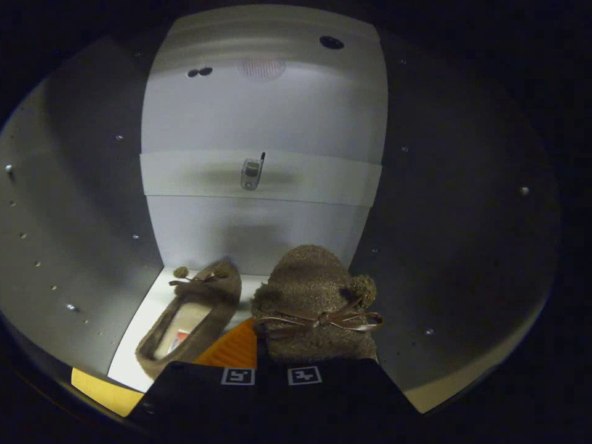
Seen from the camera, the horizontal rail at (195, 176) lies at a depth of 245 millimetres.
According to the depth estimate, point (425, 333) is 135 millimetres from the camera.
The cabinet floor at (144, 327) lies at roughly 183 millimetres from the camera.
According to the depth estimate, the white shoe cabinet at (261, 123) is 222 millimetres from the camera.
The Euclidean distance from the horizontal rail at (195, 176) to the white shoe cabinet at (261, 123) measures 120 millimetres.
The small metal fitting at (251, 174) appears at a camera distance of 254 millimetres.
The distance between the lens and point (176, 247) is 300 millimetres.
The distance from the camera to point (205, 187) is 255 millimetres.
